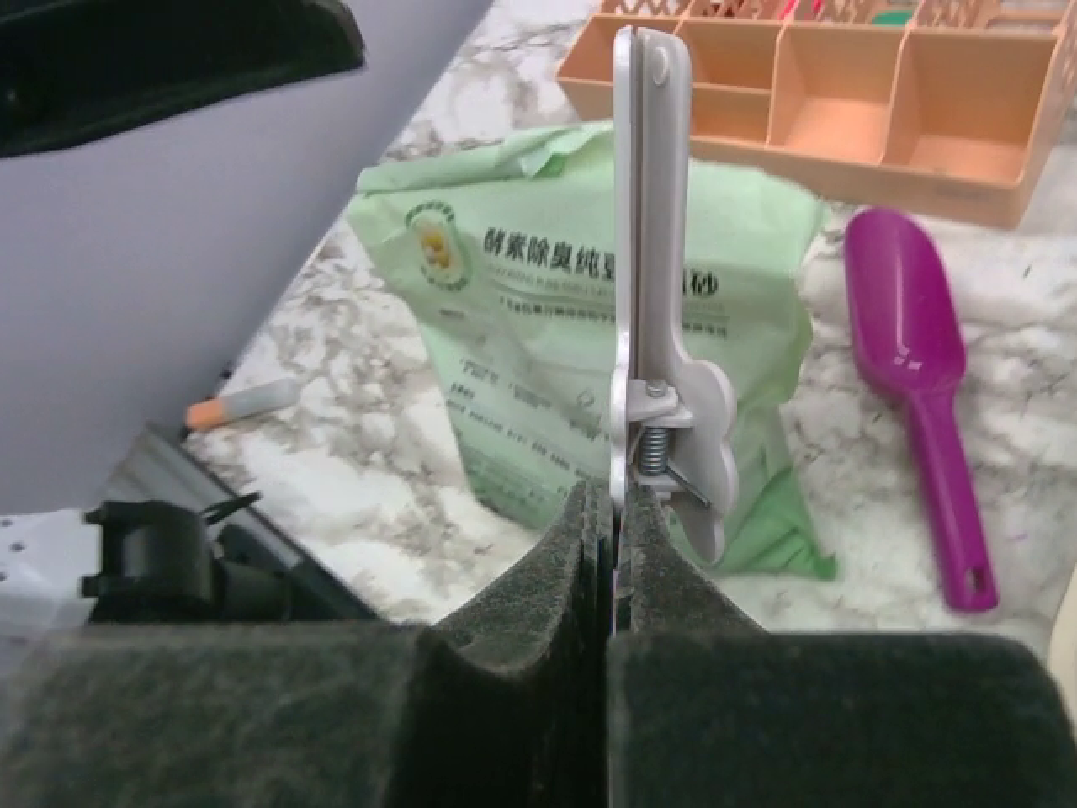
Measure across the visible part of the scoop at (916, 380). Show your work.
Real size: about 23.0 cm
Edge pixels: (871, 209), (978, 612)
Apparent size = sqrt((978 - 871)^2 + (612 - 209)^2) = 417 px
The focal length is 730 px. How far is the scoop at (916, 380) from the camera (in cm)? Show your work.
Depth = focal length * real size / apparent size = 730 * 23.0 / 417 = 40.3 cm
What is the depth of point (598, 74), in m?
0.57
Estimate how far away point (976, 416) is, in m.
0.41
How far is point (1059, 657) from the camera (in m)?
0.28
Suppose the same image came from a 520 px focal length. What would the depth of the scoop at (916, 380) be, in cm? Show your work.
Depth = focal length * real size / apparent size = 520 * 23.0 / 417 = 28.7 cm
